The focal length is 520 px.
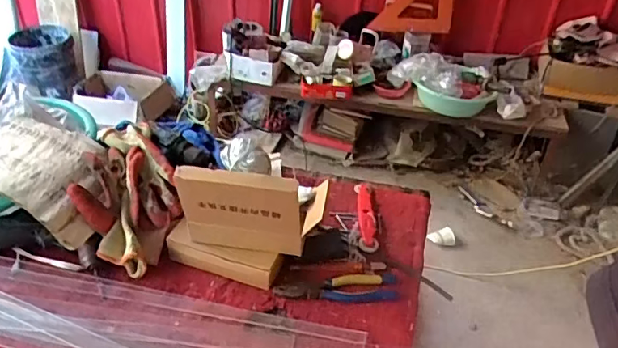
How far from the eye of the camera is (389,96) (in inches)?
100.86

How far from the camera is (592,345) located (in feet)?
5.970

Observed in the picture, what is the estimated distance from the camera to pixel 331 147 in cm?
277.7

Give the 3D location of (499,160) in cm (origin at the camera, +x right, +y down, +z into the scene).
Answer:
(103.1, -7.2, 281.2)

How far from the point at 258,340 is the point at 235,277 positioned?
0.131 metres

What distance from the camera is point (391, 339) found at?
766mm

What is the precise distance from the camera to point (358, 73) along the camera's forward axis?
2.720 meters

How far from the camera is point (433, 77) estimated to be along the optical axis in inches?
93.22

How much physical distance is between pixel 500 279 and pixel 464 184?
687mm

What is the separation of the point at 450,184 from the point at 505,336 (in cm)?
95.6

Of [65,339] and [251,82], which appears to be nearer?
[65,339]

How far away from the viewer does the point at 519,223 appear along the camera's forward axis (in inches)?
90.58

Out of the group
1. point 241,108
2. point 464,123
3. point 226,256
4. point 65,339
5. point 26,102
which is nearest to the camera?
point 65,339

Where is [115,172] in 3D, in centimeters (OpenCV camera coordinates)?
(-34.1, -0.2, 91.5)

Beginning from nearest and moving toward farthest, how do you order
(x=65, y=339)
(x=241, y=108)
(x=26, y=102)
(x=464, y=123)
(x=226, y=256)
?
(x=65, y=339)
(x=226, y=256)
(x=26, y=102)
(x=464, y=123)
(x=241, y=108)

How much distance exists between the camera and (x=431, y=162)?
2740 mm

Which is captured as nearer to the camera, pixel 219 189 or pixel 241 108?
pixel 219 189

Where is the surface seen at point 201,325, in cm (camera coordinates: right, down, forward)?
(-16.2, 22.7, 77.8)

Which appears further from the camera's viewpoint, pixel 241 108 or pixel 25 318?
pixel 241 108

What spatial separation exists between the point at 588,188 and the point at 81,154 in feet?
7.384

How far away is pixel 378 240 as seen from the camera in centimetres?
92.5

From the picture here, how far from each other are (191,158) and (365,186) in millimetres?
350

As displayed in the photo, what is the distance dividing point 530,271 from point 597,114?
93.1cm
